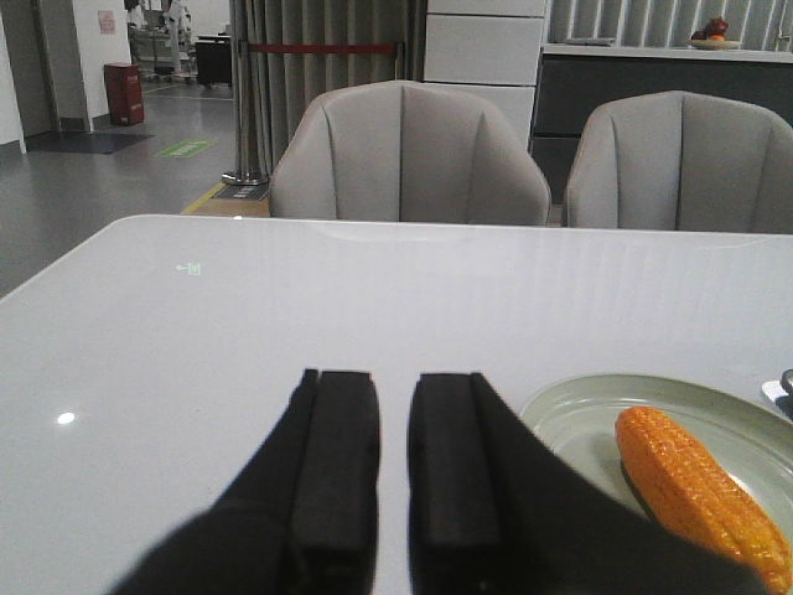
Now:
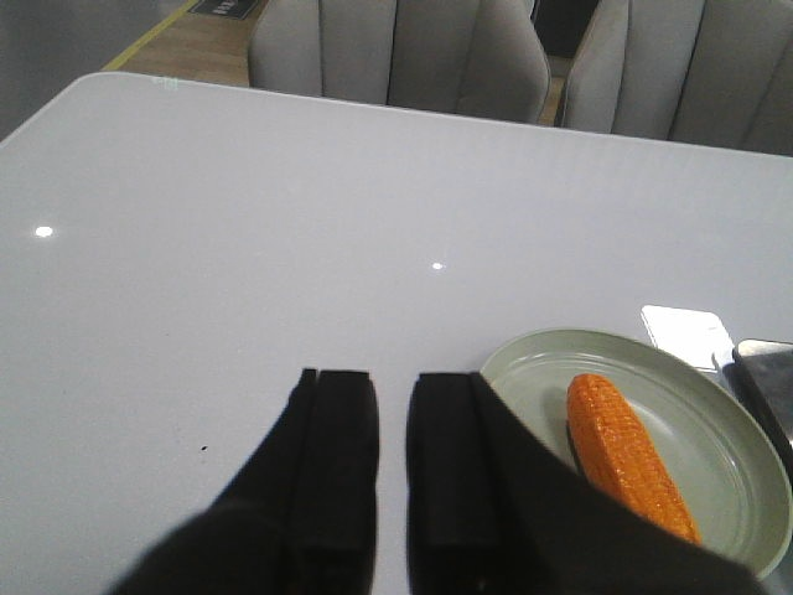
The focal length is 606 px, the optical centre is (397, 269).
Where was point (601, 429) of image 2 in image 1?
[656, 451]
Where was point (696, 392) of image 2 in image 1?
[756, 426]
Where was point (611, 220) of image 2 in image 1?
[632, 294]
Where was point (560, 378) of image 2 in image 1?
[609, 422]
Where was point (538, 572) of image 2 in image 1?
on the gripper
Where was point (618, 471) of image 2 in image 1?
[684, 487]
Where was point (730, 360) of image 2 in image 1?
[781, 393]
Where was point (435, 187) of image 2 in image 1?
[453, 279]
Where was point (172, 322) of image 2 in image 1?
[201, 401]
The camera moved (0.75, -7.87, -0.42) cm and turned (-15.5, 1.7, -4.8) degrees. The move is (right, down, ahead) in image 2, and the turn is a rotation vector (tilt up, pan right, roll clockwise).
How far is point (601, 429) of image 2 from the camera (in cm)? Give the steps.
Match in image 1: (656, 451)
Lens distortion: small
Without the rotation = (656, 451) rotated by (15.5, -1.7, 4.8) degrees = (615, 300)
Parallax in y = 300 - 429 = -129 px
Pixels from centre = 300 - 269 = 31 px
Depth = (focal length * move down - pixels from centre * move ahead) / parallax = (606 * (-7.87) - 31 * (-0.42)) / (-129) = (-4769.22 - (-13.02)) / (-129) = -4756.2 / (-129) = 36.9 cm
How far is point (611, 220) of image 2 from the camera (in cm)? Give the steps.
Match in image 1: (632, 294)
Lens distortion: small
Without the rotation = (632, 294) rotated by (15.5, -1.7, 4.8) degrees = (620, 148)
Parallax in y = 148 - 220 = -72 px
Pixels from centre = 148 - 269 = -121 px
Depth = (focal length * move down - pixels from centre * move ahead) / parallax = (606 * (-7.87) - (-121) * (-0.42)) / (-72) = (-4769.22 - 50.82) / (-72) = -4820.04 / (-72) = 66.9 cm
